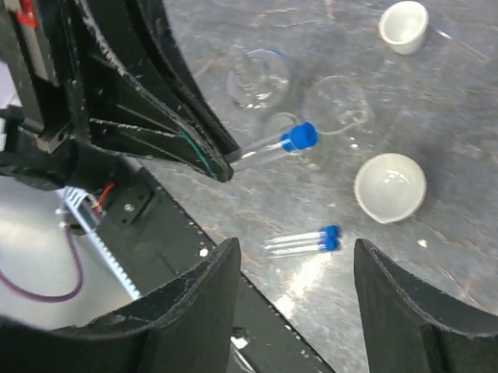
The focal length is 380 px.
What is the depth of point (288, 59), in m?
0.456
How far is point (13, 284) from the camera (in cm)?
58.0
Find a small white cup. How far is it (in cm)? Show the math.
Location: (403, 25)
Edges: (403, 1), (403, 54)
Size in pixels = 54 - 1 = 53 px
True size ≈ 5.0 cm
Depth = focal length × true size / size in pixels = 380 × 5.0 / 53 = 35.8 cm
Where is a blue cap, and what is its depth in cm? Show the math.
Location: (302, 136)
Edges: (281, 143), (316, 132)
Size in pixels = √((316 - 281)² + (143 - 132)²) = 37 px
True size ≈ 1.9 cm
Depth = focal length × true size / size in pixels = 380 × 1.9 / 37 = 19.5 cm
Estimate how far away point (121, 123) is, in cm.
20.0
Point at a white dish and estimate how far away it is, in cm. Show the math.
Location: (390, 182)
Edges: (366, 162), (414, 211)
Size in pixels = √((414 - 366)² + (211 - 162)²) = 69 px
True size ≈ 6.6 cm
Depth = focal length × true size / size in pixels = 380 × 6.6 / 69 = 36.3 cm
